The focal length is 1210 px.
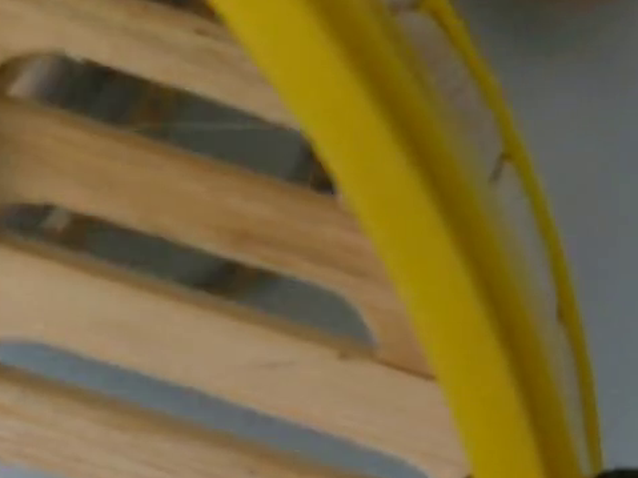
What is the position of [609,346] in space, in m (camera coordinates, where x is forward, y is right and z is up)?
(0.281, 0.069, -0.026)

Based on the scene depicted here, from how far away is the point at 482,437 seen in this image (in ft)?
0.262

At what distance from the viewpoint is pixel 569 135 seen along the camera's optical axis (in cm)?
28.0

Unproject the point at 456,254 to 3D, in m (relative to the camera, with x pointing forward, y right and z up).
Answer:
(0.074, 0.008, -0.001)

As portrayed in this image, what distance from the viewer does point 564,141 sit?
0.919 ft

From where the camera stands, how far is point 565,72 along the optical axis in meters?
0.279

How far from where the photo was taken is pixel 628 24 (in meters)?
0.277

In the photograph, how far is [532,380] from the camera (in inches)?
3.07

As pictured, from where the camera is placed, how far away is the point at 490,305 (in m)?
0.076

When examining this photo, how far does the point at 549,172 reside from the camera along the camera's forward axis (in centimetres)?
28.1

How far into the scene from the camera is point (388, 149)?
72 mm

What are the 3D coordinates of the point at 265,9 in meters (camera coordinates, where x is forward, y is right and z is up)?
(0.070, -0.003, 0.013)
